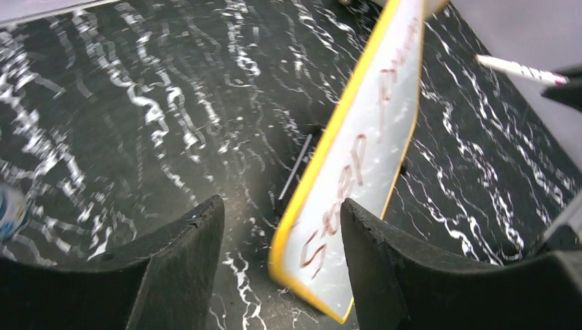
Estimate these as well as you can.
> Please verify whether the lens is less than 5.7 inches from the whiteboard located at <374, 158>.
No
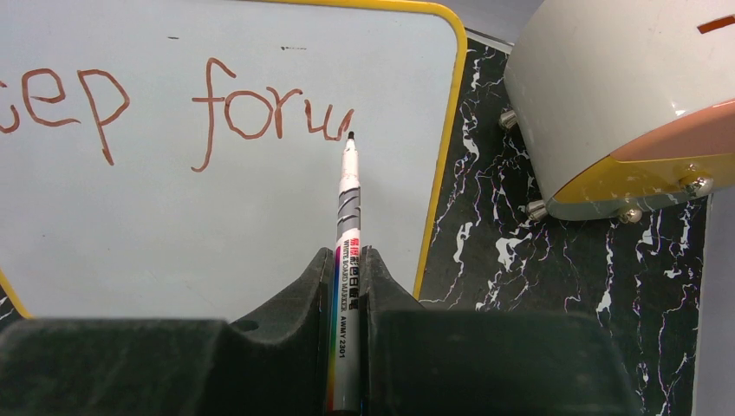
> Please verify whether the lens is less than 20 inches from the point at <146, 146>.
Yes
